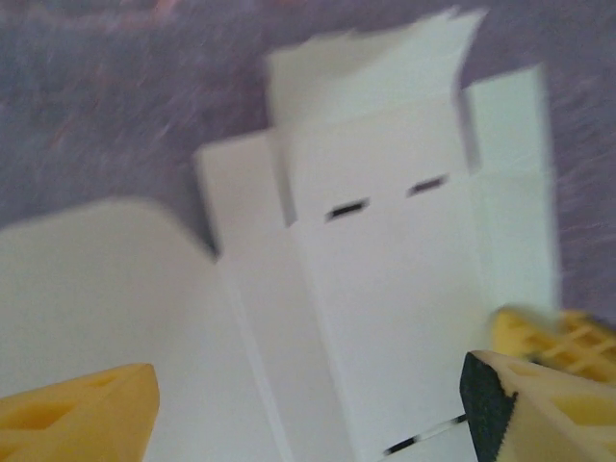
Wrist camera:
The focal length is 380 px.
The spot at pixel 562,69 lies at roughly 29.1 centimetres from the camera.
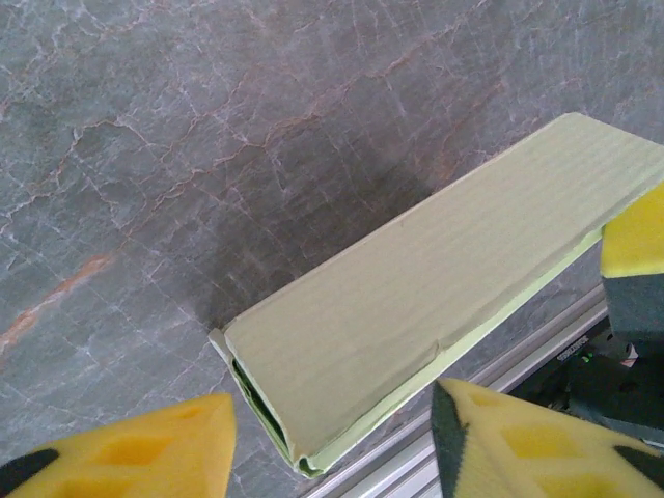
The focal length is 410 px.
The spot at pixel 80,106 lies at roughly 14.7 centimetres from the camera.
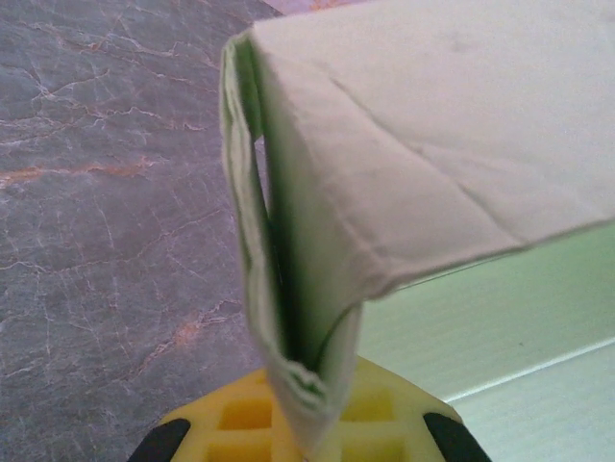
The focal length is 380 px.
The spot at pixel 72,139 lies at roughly 20.5 centimetres from the camera.
